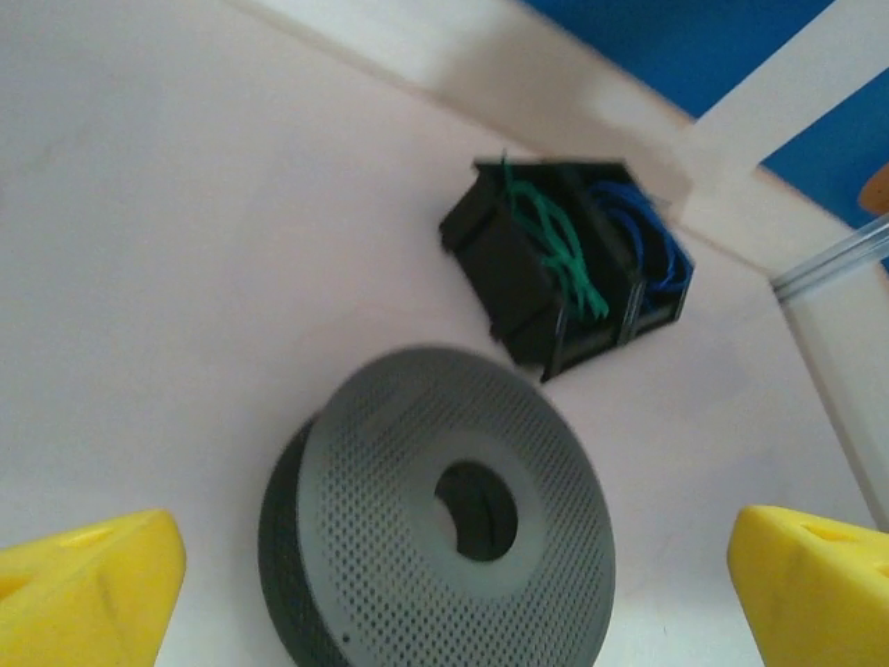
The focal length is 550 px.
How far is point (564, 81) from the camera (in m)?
0.588
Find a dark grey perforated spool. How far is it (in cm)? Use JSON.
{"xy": [391, 594], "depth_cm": 24.5}
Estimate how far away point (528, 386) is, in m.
0.356
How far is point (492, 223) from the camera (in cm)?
43.7
